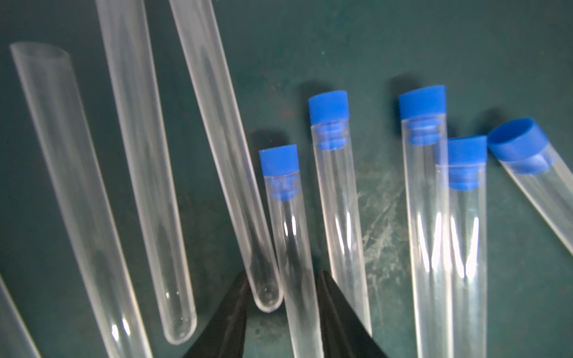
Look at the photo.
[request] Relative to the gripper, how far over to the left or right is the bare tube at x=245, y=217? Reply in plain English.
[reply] 1.7 centimetres left to line up with the bare tube.
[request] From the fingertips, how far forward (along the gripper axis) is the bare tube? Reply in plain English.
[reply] It's 0.6 centimetres.
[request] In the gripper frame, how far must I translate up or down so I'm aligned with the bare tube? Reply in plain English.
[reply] Jog 3.4 centimetres up.
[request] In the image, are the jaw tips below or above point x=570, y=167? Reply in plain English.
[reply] The jaw tips appear below point x=570, y=167 in the image.
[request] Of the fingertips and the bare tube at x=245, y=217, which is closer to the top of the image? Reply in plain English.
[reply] The bare tube at x=245, y=217 is nearer the top of the image than the fingertips.
